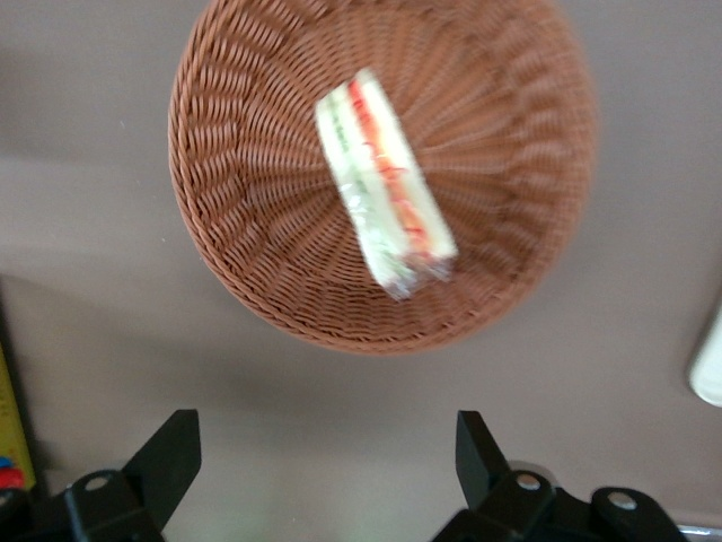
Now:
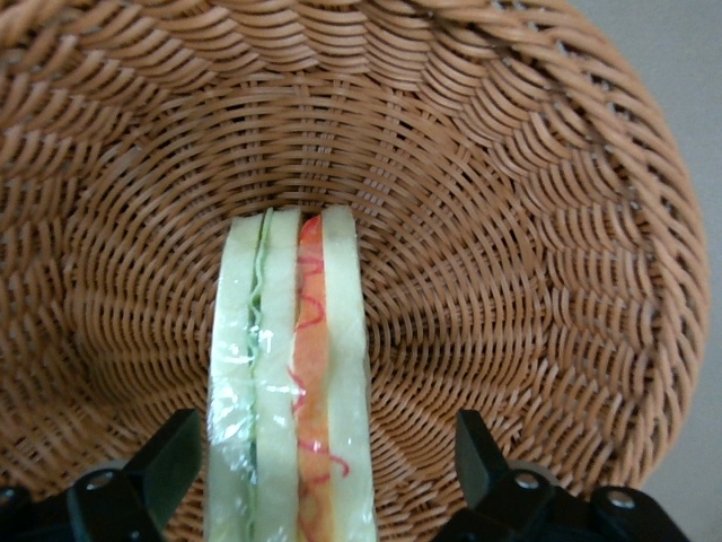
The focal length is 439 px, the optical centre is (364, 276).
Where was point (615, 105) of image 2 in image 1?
out of view
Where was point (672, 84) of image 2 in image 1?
out of view
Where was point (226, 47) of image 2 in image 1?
[283, 19]
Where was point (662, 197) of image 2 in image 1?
out of view
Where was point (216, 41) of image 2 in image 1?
[278, 18]
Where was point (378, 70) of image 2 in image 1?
out of view
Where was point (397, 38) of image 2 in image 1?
out of view
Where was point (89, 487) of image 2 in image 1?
on the gripper
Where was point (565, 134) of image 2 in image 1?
out of view
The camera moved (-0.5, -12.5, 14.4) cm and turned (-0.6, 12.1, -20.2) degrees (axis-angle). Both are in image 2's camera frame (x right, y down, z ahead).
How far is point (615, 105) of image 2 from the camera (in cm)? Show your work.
In image 1: out of view, so can't triangulate
Depth ~ 12.4 cm
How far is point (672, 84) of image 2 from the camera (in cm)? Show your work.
In image 1: out of view, so can't triangulate
Depth ~ 17.3 cm
